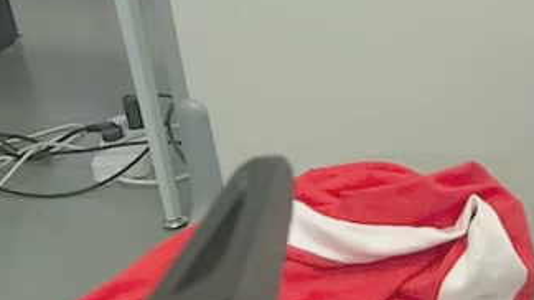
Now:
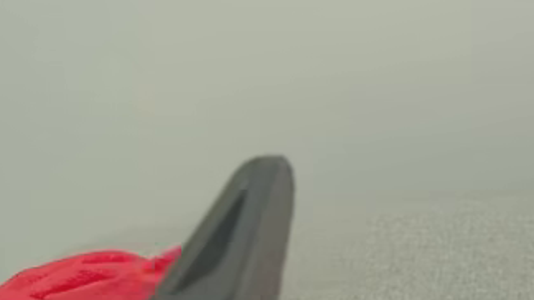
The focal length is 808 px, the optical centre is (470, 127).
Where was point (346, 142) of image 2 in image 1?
out of view
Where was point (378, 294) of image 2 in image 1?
out of view
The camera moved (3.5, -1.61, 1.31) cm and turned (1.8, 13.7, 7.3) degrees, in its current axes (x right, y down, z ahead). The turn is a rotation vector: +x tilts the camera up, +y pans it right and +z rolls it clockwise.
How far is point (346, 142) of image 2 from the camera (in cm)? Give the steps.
Match in image 1: out of view, so can't triangulate
Estimated depth ~ 81.5 cm
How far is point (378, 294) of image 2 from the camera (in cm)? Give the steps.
Match in image 1: out of view, so can't triangulate
Estimated depth ~ 40.4 cm
